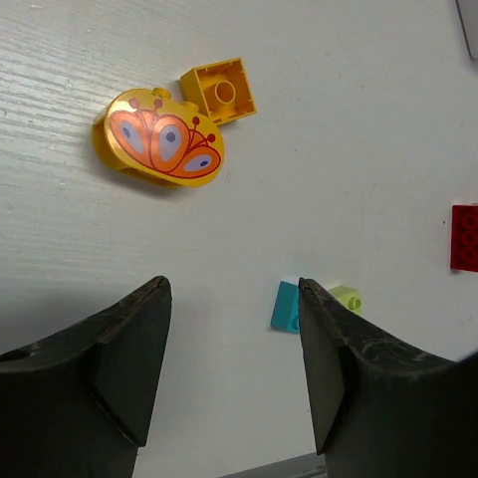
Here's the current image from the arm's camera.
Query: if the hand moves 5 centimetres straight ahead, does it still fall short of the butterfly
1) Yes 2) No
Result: 1
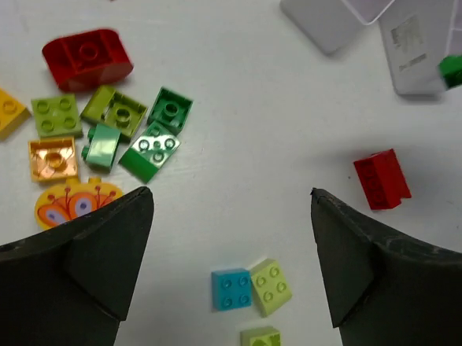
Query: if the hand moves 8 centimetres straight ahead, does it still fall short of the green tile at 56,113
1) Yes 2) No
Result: 1
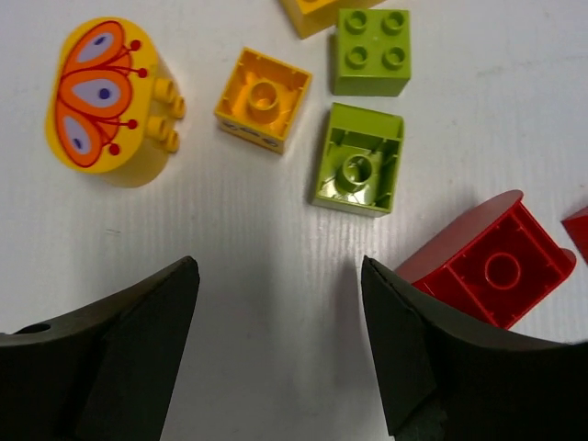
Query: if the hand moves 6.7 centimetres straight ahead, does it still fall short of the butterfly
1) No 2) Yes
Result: 1
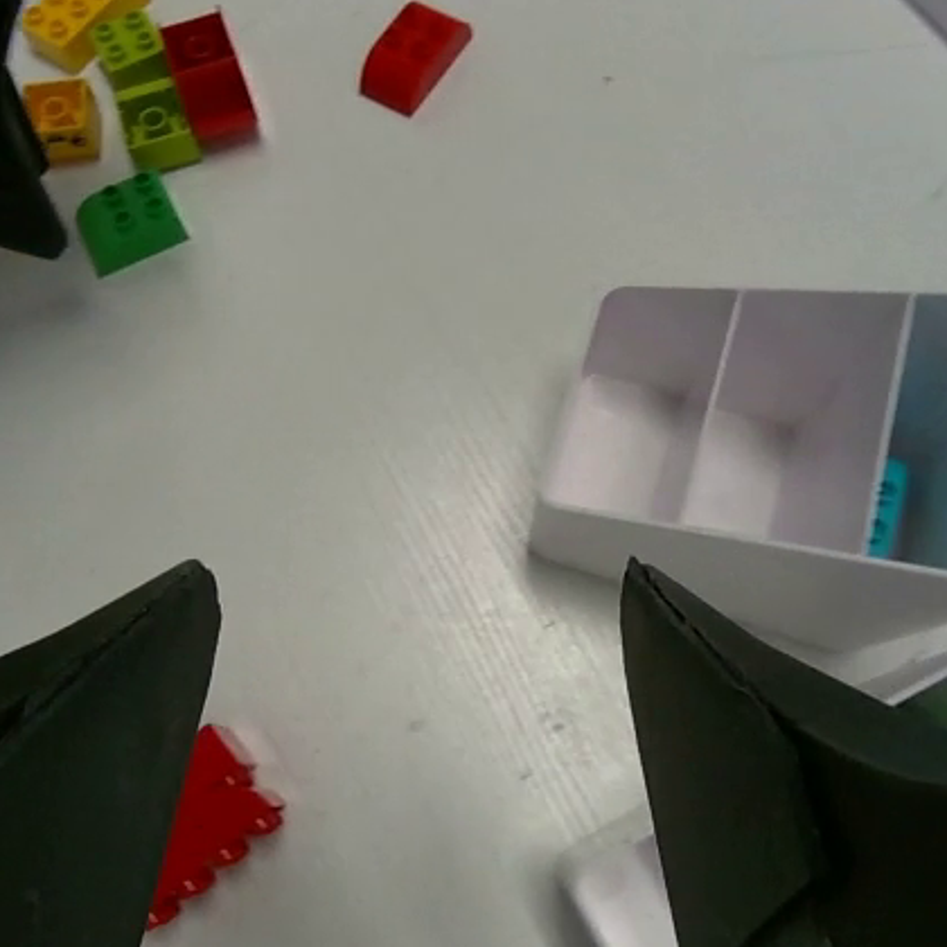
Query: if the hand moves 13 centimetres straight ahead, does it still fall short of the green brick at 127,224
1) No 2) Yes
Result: 2
